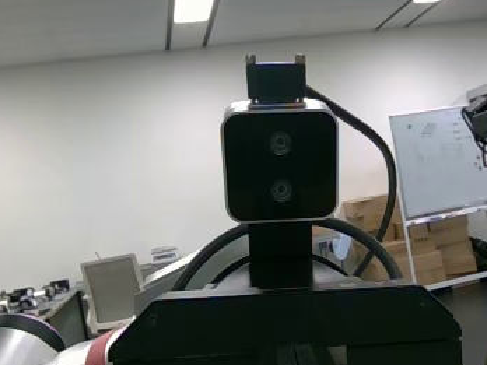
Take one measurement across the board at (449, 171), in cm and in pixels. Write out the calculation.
Physical span: about 89.1 cm
Opposite edges: (438, 109), (456, 208)
Span in pixels = sqrt((456 - 438)^2 + (208 - 109)^2) = 101 px
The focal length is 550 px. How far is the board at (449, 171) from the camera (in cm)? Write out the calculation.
Distance = focal length * physical span / span in pixels = 550 * 89.1 / 101 = 485.2 cm
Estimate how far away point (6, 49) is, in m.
4.495
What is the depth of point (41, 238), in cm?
467.9
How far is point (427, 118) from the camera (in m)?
4.843
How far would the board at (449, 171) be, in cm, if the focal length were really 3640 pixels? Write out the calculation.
Distance = focal length * physical span / span in pixels = 3640 * 89.1 / 101 = 3211.1 cm
